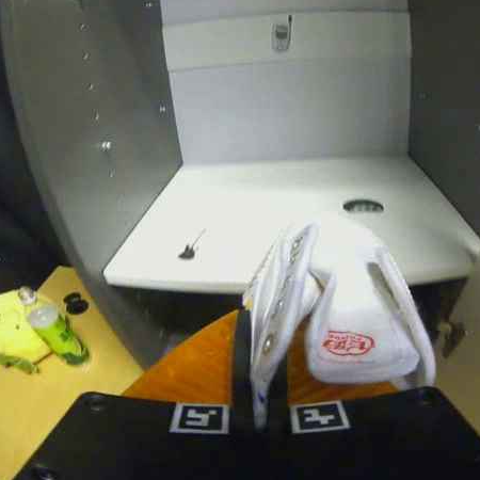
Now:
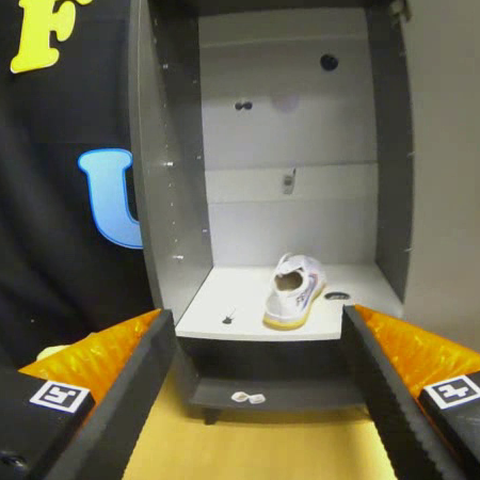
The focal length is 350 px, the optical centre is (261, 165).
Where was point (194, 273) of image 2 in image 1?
[145, 174]
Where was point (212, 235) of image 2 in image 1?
[177, 114]
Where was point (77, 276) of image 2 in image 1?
[30, 197]
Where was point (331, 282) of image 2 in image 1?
[348, 184]
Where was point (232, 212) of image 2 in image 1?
[202, 82]
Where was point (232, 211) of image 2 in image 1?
[202, 80]
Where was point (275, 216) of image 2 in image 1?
[265, 83]
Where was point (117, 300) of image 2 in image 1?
hidden
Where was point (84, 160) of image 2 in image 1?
hidden
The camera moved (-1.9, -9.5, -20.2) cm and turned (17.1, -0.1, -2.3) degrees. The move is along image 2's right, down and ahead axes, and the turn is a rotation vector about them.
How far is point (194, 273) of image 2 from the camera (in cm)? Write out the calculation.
Match in image 1: (145, 174)
Lens distortion: too large to triangulate
Depth ≈ 57.4 cm
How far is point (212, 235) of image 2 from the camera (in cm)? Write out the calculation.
Match in image 1: (177, 114)
Lens distortion: too large to triangulate
Depth ≈ 71.2 cm
